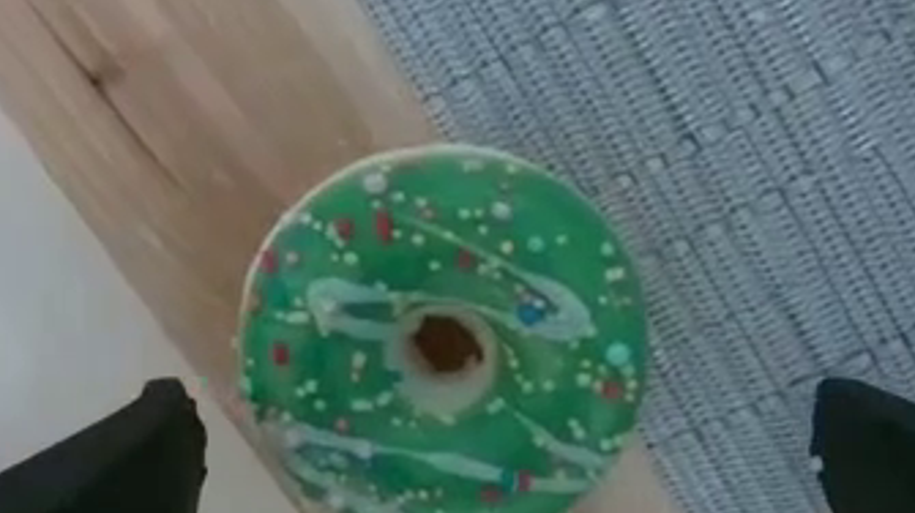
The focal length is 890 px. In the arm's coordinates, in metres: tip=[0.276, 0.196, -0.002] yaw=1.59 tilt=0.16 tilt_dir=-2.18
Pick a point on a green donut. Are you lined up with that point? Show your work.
Green donut: at (441, 347)
Spot straight below the gripper: (514, 413)
Error right in the picture: about -0.009 m
Error up in the picture: about 0.009 m
Picture right, in the arm's axes = (cos(yaw), sin(yaw)) = (cos(1.59), sin(1.59)) = (-0.019, 1.000)
Picture up, in the arm's axes = (-sin(yaw), cos(yaw)) = (-1.000, -0.019)
Move = error right * picture right + error up * picture up = -0.009 * (-0.019, 1.000) + 0.009 * (-1.000, -0.019) = (-0.009, -0.009) m
Goal = tip + move = (0.276, 0.196) + (-0.009, -0.009) = (0.267, 0.187) m
Length of the move = sqrt((-0.009)^2 + (-0.009)^2) = 0.013 m
Lined up (within 0.02 m)? 0.013 < 0.02, so yes
